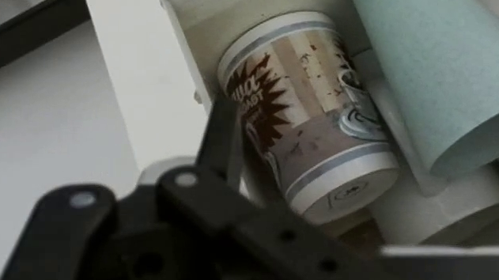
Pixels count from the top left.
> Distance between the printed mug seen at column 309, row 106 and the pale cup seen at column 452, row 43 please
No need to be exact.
89 mm
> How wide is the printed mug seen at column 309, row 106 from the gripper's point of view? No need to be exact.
75 mm
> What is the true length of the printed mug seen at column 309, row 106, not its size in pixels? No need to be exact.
132 mm
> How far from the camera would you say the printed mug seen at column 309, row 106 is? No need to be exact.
338 mm
